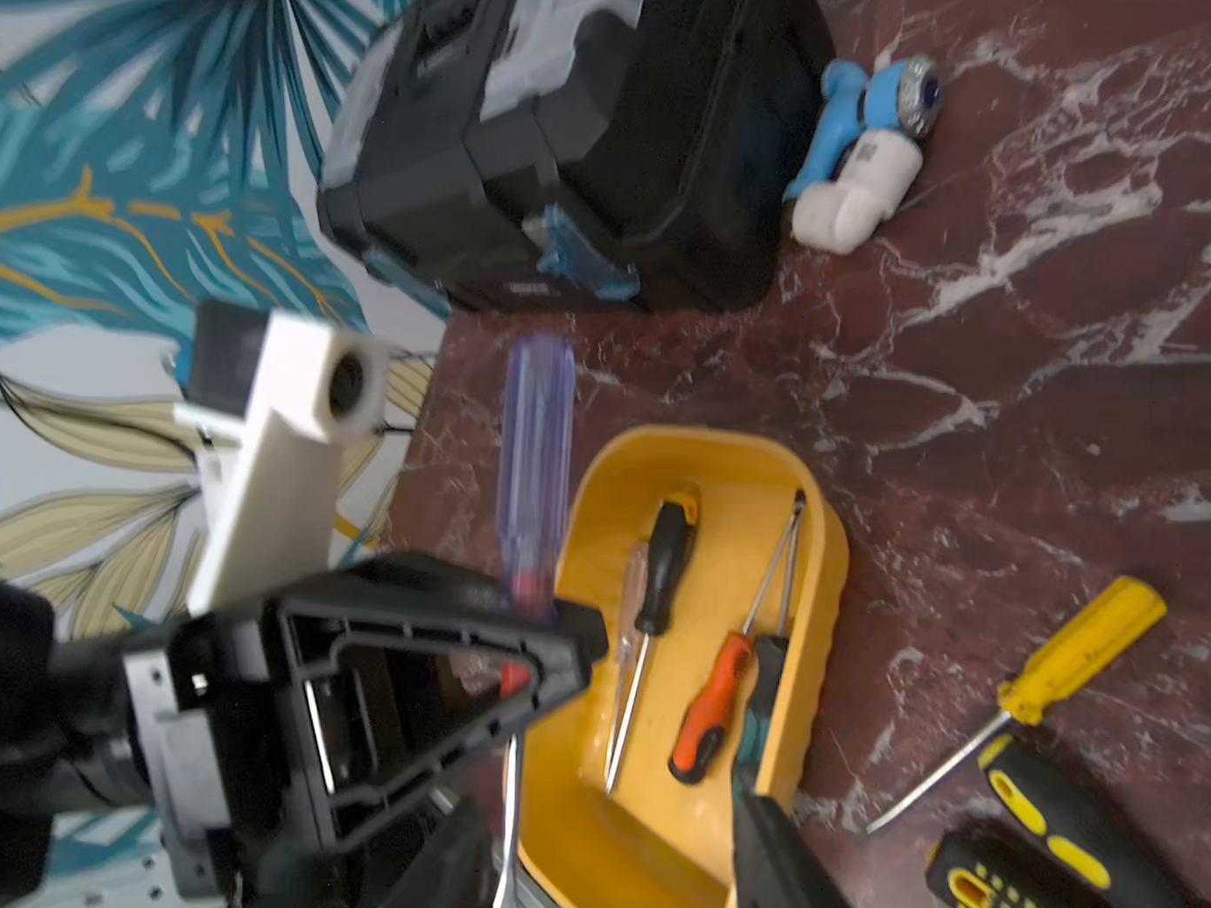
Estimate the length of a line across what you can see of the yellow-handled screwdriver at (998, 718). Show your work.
Real size ≈ 15.3 cm
Opposite edges: (866, 830), (1151, 589)
Size in pixels = √((1151 − 866)² + (830 − 589)²) = 373 px
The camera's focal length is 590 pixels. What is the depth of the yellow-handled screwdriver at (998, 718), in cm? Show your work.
Distance from the camera = focal length × real size / size in pixels = 590 × 15.3 / 373 = 24.2 cm
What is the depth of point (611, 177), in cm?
29.8
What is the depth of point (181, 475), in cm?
59.7
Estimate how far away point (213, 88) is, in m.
0.564
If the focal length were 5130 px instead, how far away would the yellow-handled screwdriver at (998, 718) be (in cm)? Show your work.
Distance from the camera = focal length × real size / size in pixels = 5130 × 15.3 / 373 = 210.4 cm
